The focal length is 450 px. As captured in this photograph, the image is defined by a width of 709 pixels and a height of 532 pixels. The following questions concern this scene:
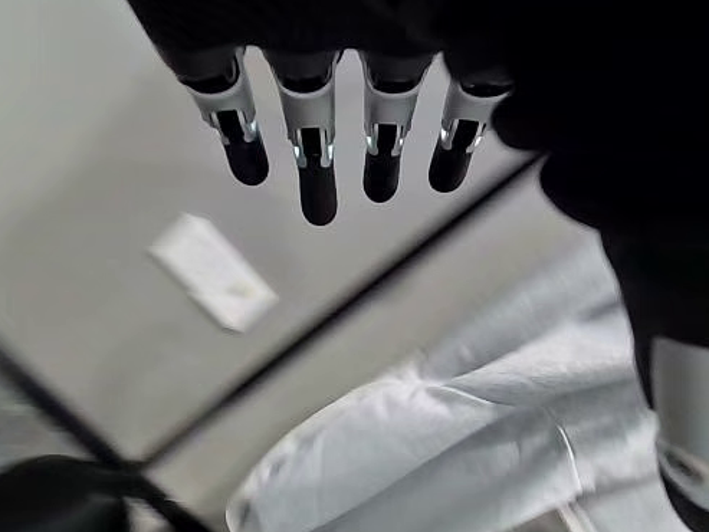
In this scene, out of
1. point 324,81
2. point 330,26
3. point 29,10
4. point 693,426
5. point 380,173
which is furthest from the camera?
point 29,10

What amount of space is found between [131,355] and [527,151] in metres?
0.62

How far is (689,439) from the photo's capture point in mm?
94

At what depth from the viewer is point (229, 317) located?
55.9cm

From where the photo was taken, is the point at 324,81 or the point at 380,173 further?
the point at 380,173

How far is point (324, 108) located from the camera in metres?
0.14

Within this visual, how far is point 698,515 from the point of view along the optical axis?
10.2 cm

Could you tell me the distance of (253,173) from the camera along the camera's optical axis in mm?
158

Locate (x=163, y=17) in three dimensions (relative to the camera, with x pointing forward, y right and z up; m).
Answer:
(0.071, -0.030, 0.039)

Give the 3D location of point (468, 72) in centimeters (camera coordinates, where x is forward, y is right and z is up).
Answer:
(6.6, 1.6, 2.8)

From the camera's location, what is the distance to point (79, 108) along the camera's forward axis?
51.9 cm

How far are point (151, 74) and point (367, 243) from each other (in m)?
0.31

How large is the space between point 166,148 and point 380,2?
1.718 ft

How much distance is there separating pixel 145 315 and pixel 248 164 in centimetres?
48.7

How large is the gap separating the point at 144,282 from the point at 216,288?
3.66 inches

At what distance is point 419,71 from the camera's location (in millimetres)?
127

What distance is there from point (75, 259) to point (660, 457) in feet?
2.05

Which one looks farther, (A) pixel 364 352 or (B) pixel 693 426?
(A) pixel 364 352

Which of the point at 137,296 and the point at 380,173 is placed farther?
the point at 137,296

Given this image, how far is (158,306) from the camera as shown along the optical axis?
22.30 inches

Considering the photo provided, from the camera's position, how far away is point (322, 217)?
191mm

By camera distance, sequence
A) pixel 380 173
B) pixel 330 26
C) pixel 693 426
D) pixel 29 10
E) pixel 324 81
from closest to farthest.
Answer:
1. pixel 330 26
2. pixel 693 426
3. pixel 324 81
4. pixel 380 173
5. pixel 29 10

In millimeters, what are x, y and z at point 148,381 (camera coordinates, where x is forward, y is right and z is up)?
(587, -271, -153)
